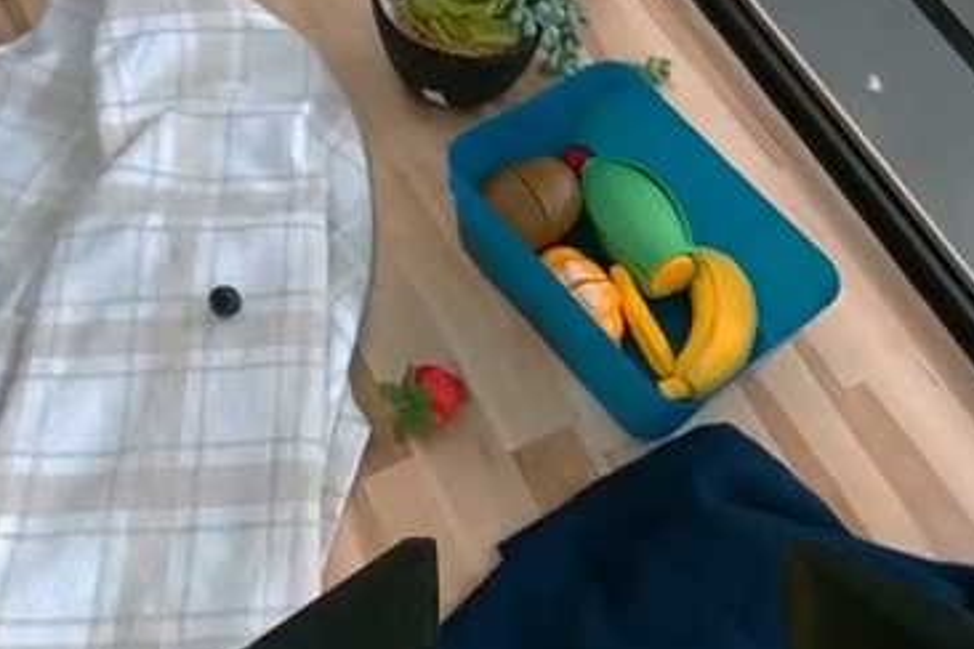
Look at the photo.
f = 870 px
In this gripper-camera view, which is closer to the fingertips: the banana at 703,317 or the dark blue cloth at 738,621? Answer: the dark blue cloth
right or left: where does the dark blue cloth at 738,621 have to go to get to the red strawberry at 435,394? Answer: left
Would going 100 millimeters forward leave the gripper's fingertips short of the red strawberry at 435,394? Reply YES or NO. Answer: YES
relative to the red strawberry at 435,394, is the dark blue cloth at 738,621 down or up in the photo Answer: down
